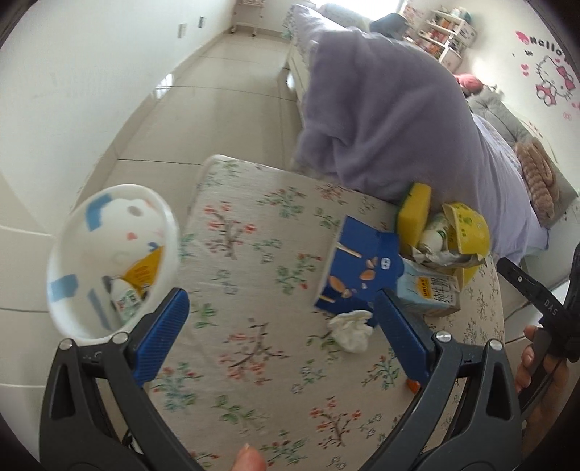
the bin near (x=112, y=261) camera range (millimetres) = 267
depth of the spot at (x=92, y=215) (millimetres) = 208
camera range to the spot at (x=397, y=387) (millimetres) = 166
